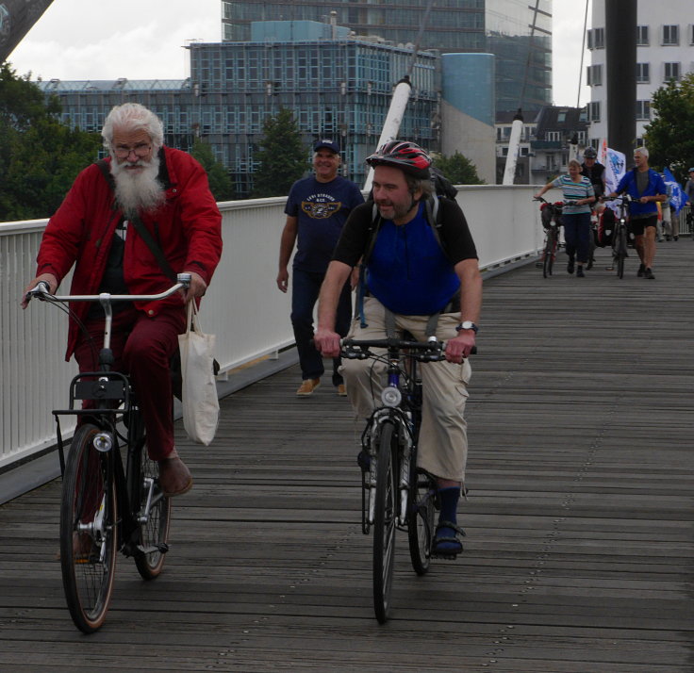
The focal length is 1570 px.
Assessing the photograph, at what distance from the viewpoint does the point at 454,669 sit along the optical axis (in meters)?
4.61

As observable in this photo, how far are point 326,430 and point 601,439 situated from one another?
1608 mm

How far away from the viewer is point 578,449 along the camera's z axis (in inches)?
338

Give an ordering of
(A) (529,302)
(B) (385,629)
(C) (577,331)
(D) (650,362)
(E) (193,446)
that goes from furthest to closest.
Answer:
(A) (529,302) → (C) (577,331) → (D) (650,362) → (E) (193,446) → (B) (385,629)

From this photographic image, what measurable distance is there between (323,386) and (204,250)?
19.3 ft

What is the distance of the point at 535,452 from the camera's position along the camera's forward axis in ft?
27.8

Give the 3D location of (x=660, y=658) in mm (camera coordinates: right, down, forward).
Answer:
(944, 970, 4723)

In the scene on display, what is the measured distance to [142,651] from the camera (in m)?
4.80

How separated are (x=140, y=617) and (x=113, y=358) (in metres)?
0.86

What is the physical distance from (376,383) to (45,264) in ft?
3.98

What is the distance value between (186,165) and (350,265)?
0.74 metres

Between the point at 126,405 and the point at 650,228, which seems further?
the point at 650,228

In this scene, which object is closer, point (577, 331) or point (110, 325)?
point (110, 325)

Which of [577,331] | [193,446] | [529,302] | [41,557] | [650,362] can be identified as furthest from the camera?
[529,302]

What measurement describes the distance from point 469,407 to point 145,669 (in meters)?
5.84

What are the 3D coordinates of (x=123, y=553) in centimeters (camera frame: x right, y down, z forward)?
(-75, 73, 529)

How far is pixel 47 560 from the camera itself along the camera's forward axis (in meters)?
5.99

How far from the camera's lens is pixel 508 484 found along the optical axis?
24.8 ft

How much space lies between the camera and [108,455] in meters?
5.00

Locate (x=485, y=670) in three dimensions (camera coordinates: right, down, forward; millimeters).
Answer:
(405, 980, 4598)

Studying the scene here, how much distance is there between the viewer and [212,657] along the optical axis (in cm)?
474

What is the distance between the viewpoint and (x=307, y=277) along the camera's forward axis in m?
10.6

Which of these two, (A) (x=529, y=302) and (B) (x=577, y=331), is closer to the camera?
(B) (x=577, y=331)
